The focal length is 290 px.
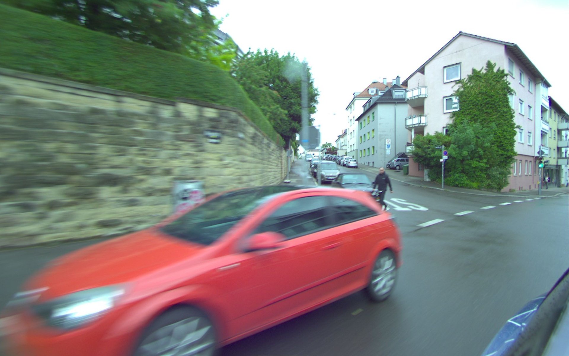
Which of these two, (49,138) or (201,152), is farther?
(201,152)

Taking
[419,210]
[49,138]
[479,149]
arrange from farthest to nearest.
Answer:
[479,149] → [419,210] → [49,138]

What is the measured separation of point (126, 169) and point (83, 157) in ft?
2.58

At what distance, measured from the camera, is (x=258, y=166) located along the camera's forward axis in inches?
458

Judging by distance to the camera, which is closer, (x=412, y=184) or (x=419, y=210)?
(x=419, y=210)

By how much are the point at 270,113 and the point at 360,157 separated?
1782 inches

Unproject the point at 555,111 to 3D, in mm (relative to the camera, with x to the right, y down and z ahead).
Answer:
(38827, -8651, 41592)

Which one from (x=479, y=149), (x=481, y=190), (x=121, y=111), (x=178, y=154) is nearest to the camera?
(x=121, y=111)

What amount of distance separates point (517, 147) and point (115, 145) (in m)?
29.5

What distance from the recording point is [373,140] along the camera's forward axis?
50.7 meters

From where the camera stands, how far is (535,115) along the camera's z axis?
32651mm

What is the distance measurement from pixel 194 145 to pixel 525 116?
1370 inches

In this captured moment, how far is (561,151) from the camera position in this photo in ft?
150

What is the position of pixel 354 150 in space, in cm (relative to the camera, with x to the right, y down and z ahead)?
(1717, -541, 6837)

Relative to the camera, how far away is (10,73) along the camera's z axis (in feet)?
16.9

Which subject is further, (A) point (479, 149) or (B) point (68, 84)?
(A) point (479, 149)

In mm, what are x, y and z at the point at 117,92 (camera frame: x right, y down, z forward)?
(-3449, -1670, 6201)

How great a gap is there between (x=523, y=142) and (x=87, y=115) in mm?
35849

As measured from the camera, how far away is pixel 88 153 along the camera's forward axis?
19.0 feet

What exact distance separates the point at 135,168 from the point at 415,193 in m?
15.6

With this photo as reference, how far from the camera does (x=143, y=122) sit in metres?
6.51

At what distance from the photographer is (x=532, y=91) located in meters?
31.6

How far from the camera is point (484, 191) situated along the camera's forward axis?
22027 mm
